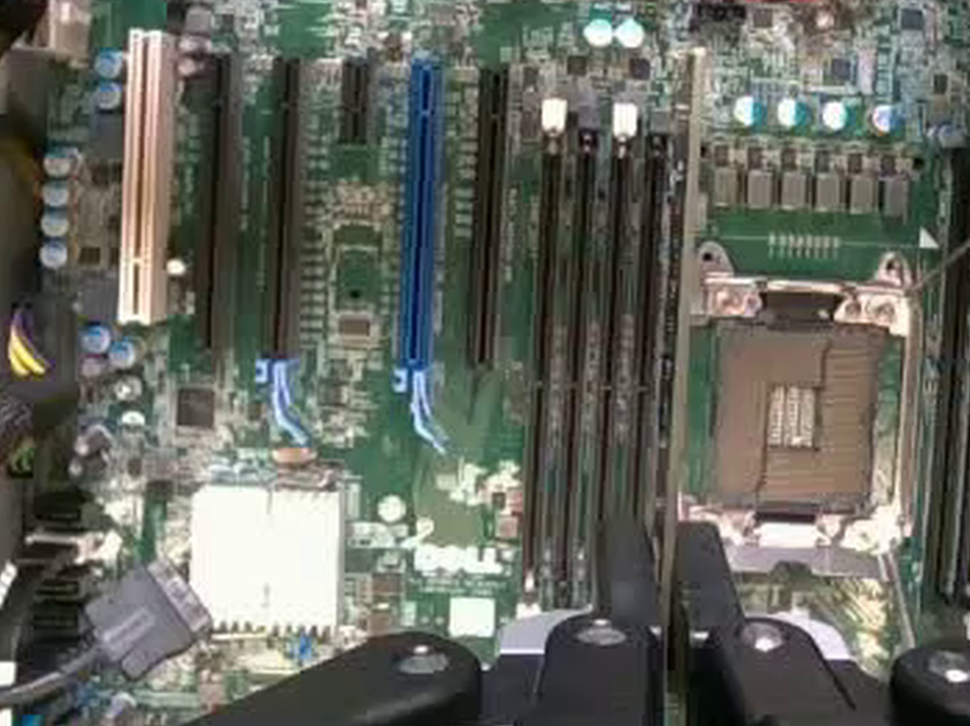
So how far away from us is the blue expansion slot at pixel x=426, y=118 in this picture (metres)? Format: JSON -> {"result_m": 0.322}
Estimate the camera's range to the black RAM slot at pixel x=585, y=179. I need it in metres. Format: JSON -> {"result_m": 0.327}
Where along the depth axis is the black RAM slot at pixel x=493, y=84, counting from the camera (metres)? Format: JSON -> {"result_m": 0.323}
